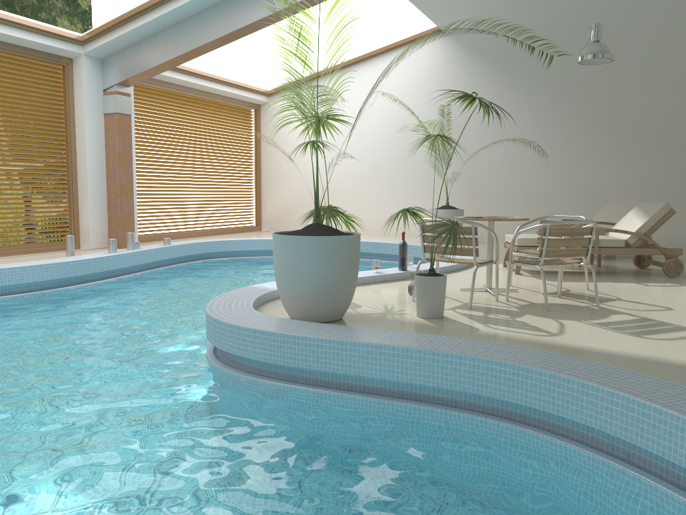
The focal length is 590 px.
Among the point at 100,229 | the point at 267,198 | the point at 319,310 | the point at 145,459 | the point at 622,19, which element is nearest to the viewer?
the point at 145,459

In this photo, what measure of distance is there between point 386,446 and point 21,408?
206cm

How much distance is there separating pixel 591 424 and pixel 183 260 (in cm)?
830

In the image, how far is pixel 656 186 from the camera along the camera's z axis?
1076 cm

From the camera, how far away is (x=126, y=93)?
9.68 m

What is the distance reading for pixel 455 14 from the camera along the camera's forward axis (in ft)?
36.1

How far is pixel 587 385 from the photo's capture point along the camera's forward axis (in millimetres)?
2767

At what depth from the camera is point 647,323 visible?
4.40 meters

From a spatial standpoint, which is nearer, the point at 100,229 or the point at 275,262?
the point at 275,262

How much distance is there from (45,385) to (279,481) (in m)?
1.99

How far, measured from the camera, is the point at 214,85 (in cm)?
1217

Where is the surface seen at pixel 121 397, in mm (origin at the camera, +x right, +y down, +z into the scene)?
(-1298, 823, 3483)

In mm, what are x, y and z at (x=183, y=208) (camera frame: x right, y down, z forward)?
(-3282, -1016, 12255)

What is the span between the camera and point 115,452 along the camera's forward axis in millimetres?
2758

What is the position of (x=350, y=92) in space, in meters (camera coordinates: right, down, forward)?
(0.16, -3.64, 13.14)

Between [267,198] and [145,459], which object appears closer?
[145,459]

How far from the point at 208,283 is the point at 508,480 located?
19.4ft

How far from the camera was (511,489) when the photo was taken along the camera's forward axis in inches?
96.1

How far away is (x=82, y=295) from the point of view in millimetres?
6884

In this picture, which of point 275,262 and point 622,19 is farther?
point 622,19

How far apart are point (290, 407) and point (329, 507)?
1.10 m

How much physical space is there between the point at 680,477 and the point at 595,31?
7941 mm

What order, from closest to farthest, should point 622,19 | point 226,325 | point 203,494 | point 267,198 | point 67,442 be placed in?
point 203,494 → point 67,442 → point 226,325 → point 622,19 → point 267,198
